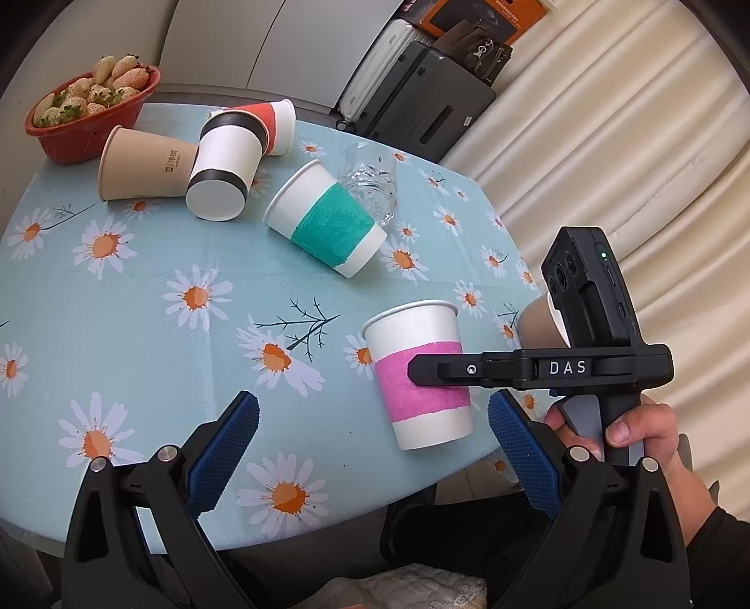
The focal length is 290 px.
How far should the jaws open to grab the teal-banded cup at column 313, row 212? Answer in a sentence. A gripper closing on the teal-banded cup at column 313, row 212 needs an opening of about 5.9 centimetres.
